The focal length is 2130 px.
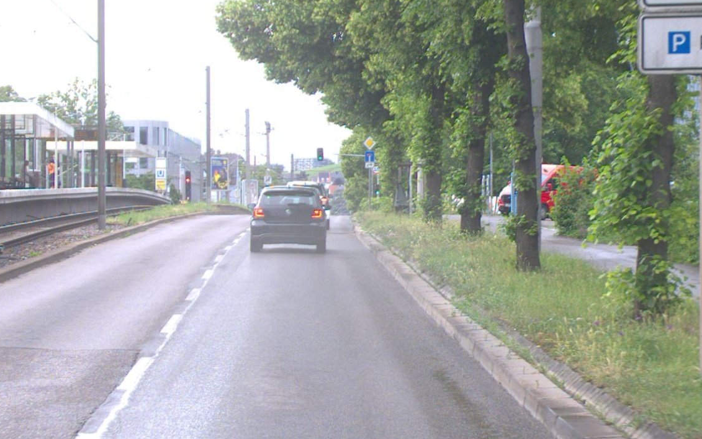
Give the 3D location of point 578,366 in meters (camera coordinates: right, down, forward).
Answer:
(1.86, 1.19, 17.31)

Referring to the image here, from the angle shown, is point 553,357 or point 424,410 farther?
point 553,357

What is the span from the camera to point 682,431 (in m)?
12.5

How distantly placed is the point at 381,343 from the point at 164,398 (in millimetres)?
5999

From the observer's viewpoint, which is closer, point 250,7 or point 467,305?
point 467,305

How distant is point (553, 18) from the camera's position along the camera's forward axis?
38635mm

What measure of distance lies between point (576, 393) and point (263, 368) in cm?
392

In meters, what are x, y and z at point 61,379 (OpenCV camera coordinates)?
(-2.43, 1.33, 17.89)

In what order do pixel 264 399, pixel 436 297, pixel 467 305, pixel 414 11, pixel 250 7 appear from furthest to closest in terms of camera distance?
pixel 250 7
pixel 414 11
pixel 436 297
pixel 467 305
pixel 264 399

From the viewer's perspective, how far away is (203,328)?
23503 mm

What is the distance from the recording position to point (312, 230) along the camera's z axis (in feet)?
148

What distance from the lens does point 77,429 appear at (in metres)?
14.4

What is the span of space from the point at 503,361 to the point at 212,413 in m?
5.10

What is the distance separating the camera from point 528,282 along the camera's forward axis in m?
27.0

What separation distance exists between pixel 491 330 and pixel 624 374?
639 centimetres

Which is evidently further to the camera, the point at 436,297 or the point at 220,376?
the point at 436,297

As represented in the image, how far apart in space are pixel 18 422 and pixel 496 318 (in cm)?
928

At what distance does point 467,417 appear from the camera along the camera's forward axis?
1580 centimetres

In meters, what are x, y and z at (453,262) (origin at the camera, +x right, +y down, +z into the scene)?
(1.61, 0.68, 33.43)

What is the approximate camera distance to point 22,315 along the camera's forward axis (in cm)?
2488

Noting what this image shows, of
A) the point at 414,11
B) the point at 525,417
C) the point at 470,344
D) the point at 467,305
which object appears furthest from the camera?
the point at 414,11

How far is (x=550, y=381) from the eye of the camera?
1696 centimetres

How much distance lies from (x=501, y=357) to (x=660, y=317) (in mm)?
1726
